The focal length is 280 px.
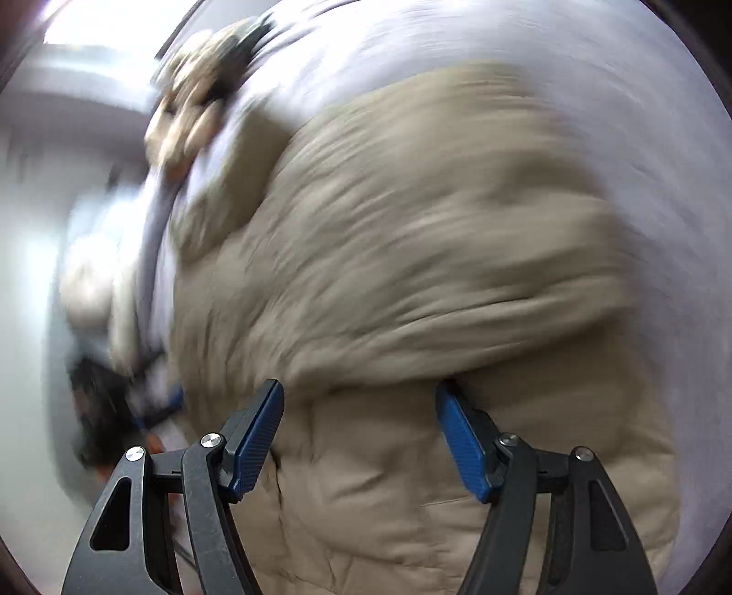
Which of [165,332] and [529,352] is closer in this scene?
[529,352]

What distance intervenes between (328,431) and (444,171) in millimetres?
162

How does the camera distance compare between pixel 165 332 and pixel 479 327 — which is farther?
pixel 165 332

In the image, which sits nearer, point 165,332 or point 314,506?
point 314,506

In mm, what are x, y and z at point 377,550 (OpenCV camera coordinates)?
(12, 137, 122)

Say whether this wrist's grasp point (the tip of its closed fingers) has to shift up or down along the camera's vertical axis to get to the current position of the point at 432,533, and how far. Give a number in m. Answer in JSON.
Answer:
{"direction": "down", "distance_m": 0.077}

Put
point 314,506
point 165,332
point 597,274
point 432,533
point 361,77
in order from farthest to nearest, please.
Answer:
1. point 165,332
2. point 361,77
3. point 314,506
4. point 432,533
5. point 597,274

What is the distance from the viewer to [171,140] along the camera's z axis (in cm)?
54.0

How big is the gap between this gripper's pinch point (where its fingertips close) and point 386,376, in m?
0.01

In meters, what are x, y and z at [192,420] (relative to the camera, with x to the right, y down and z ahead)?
(-0.193, 0.126, 0.278)

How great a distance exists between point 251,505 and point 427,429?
0.20 meters

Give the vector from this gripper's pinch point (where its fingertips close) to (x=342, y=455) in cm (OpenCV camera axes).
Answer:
(-0.9, 4.9, 2.8)

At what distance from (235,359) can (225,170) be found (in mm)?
162

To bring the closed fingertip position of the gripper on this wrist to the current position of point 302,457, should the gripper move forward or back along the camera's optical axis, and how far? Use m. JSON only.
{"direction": "forward", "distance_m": 0.054}

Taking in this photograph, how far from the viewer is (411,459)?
4.90 inches

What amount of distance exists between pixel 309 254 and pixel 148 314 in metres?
0.69

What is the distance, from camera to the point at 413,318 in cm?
12.2

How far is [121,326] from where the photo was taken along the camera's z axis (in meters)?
0.57

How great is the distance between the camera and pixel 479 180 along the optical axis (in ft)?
0.35

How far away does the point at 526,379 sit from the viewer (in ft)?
0.31

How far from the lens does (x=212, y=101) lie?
1.567ft

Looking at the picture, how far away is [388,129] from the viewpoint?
140 millimetres

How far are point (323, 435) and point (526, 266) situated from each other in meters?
0.15

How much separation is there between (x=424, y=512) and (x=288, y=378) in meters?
0.11

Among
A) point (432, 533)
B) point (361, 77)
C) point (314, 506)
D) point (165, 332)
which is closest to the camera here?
point (432, 533)

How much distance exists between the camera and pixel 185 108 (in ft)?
1.48

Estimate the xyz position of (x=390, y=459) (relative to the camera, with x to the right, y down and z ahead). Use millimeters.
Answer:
(18, 75, 133)
